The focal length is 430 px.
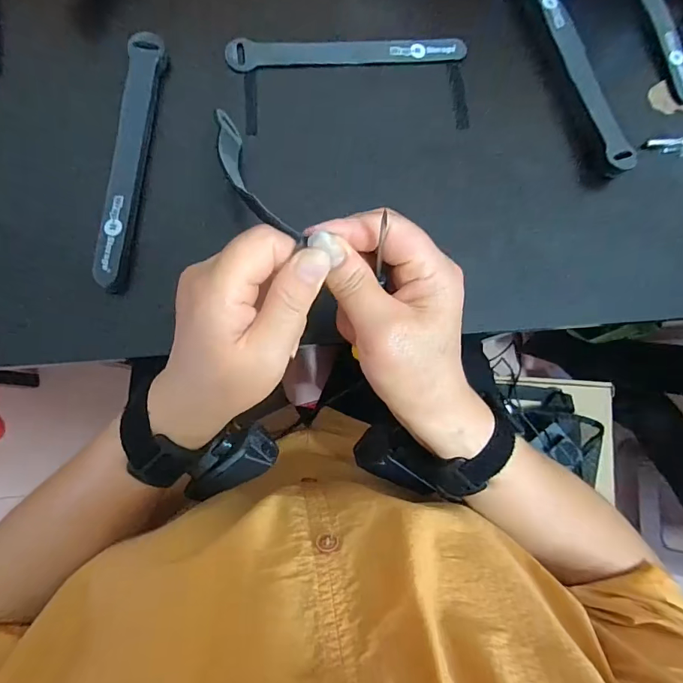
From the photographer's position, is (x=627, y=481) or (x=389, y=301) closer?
(x=389, y=301)

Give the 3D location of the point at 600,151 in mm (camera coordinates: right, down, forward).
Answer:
(212, -155, 370)

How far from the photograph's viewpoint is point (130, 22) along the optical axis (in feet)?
1.279

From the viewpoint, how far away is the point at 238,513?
0.258 m

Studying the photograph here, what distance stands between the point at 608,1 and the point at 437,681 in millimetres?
540

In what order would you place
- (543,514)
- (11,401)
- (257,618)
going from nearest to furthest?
1. (257,618)
2. (543,514)
3. (11,401)

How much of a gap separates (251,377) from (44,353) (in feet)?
1.042

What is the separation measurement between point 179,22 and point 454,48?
0.254 meters

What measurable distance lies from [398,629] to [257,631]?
0.067m

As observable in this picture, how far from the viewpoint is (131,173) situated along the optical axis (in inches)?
12.55

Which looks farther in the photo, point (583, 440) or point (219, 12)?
point (583, 440)

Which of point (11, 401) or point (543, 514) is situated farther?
point (11, 401)

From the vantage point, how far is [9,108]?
1.220 ft

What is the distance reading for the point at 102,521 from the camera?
0.274 metres

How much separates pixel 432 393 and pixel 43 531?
0.260 meters

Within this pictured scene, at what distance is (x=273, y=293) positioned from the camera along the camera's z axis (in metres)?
0.220

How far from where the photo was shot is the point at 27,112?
38.2cm

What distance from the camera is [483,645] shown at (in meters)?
0.197

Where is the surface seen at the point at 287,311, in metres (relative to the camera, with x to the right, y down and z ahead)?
(-0.029, -0.015, 0.221)

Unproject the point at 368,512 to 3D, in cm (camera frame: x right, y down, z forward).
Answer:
(1.6, 10.4, 25.7)

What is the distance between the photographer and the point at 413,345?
22.3 centimetres

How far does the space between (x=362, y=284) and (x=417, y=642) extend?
0.559 ft

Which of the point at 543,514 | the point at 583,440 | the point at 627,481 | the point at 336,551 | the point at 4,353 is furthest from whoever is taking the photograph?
the point at 627,481
